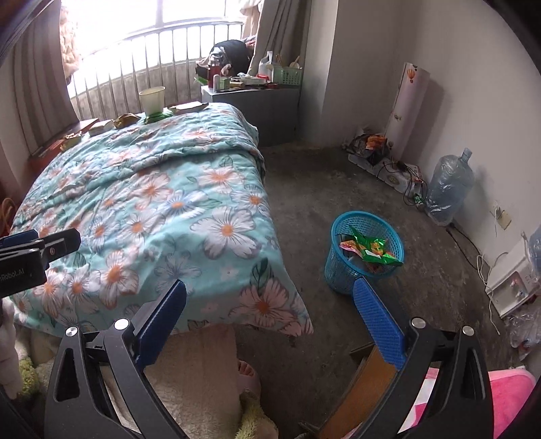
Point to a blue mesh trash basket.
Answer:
(367, 252)

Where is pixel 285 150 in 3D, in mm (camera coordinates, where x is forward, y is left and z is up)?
(1357, -119, 499)

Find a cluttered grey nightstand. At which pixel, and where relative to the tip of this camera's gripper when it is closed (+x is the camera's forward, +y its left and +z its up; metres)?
(250,95), offset (0.919, 0.102, 0.785)

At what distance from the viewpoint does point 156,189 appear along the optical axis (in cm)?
27.2

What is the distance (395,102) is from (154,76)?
2.337 metres

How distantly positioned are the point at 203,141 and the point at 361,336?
2.408ft

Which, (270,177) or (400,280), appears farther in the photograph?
(270,177)

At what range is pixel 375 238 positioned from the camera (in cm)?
68.5

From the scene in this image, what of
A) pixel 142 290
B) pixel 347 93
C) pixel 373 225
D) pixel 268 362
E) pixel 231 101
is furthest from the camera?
pixel 347 93

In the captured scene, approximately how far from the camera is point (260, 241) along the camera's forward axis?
22.3 cm

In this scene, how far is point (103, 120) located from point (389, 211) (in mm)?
2926

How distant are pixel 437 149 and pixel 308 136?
96.2cm

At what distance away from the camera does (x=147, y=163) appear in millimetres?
301

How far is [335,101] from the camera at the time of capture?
1.175 m

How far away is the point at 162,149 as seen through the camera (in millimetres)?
322

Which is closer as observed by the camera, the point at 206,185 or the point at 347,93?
the point at 206,185

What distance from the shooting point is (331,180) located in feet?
3.781

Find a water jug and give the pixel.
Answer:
(448, 186)

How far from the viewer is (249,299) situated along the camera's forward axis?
0.197 metres

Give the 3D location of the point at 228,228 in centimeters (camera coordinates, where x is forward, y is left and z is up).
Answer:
(22.6, 4.4, -0.6)
